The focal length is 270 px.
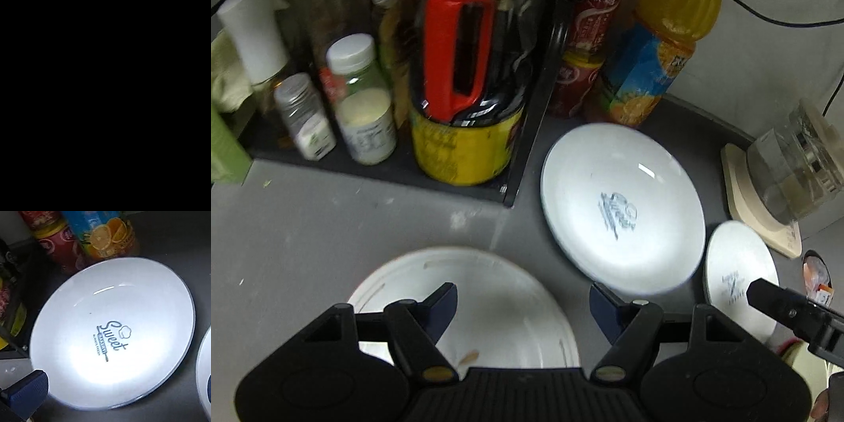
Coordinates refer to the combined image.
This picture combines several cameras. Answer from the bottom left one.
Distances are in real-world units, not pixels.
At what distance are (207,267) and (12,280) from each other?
27.0 centimetres

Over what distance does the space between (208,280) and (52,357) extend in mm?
214

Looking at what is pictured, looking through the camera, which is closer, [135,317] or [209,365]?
[209,365]

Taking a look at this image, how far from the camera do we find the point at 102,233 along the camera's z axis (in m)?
0.319

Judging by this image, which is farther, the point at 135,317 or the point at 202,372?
the point at 135,317

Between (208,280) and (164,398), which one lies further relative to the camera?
(208,280)

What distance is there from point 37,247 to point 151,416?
0.297 m

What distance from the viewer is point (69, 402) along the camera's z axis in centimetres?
25.8

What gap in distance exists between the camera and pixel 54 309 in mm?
346

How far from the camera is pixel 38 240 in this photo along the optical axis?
1.201ft

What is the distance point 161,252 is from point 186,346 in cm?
17.8

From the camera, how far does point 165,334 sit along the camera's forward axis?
0.917ft

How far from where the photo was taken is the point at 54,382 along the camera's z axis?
0.939ft

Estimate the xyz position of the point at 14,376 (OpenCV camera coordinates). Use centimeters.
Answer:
(-12.8, 8.4, 35.1)

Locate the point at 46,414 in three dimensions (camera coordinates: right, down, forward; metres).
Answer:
(-0.073, 0.117, 0.300)

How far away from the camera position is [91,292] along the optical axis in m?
0.350

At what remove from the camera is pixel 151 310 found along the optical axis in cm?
30.7
